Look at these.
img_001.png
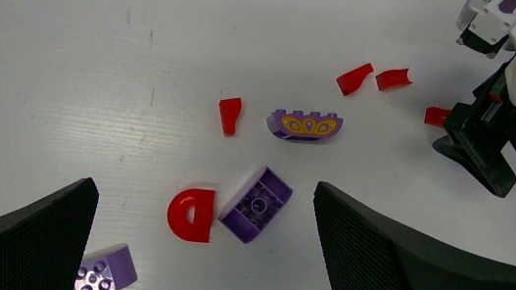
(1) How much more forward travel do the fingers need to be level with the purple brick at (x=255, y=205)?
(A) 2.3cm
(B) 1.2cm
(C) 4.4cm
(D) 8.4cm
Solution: (D) 8.4cm
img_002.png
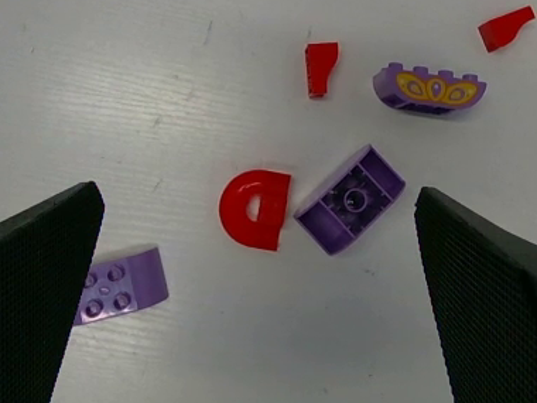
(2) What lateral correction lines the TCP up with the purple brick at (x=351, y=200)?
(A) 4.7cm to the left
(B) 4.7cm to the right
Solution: (B) 4.7cm to the right
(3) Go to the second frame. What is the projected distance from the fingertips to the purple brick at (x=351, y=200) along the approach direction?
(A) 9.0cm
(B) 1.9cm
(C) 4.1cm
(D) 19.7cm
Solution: (A) 9.0cm
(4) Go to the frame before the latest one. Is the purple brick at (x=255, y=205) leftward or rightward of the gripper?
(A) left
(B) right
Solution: (B) right
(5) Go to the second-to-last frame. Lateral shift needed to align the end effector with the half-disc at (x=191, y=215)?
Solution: 2.0cm to the left
